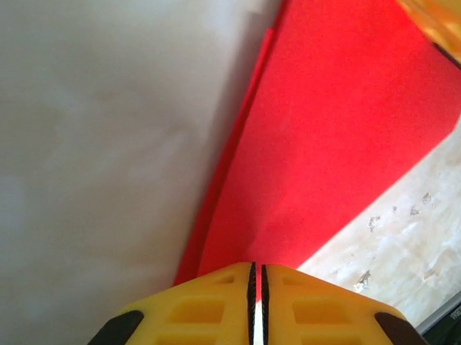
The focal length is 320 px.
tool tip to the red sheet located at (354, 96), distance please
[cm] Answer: 6.1 cm.
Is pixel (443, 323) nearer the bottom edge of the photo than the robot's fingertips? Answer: Yes.
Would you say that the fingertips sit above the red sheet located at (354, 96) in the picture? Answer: No.
